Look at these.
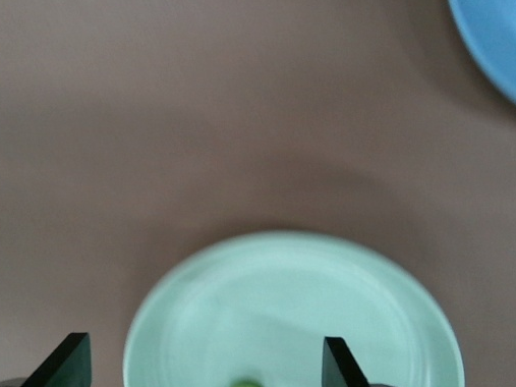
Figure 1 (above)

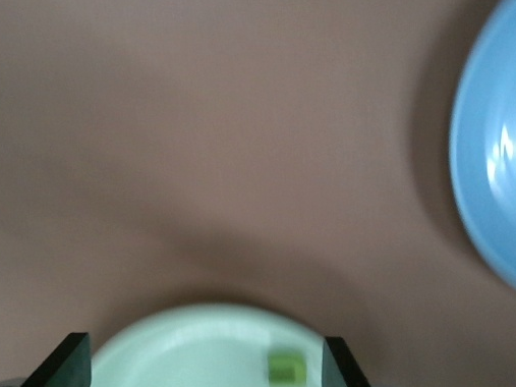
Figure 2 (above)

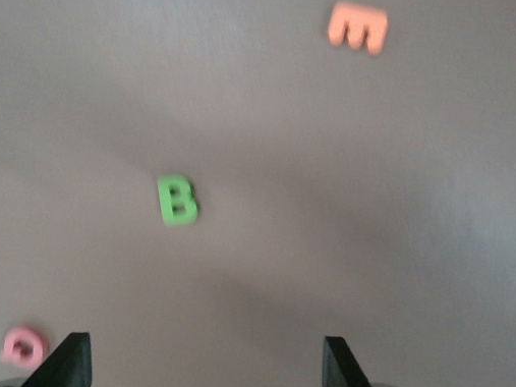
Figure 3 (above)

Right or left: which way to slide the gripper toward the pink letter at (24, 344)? left
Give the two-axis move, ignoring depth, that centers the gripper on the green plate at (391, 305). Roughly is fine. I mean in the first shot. 100 mm right and 2 mm up
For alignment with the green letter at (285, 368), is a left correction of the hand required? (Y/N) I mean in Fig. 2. N
